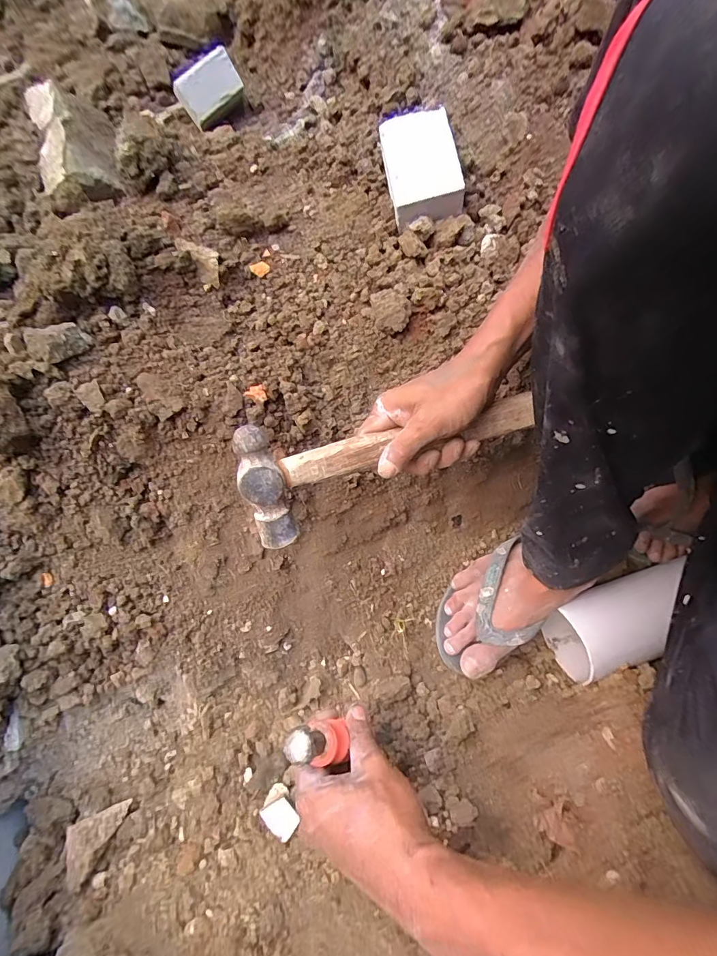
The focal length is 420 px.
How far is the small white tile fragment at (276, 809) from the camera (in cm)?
41.0
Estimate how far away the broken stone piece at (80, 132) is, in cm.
49.6
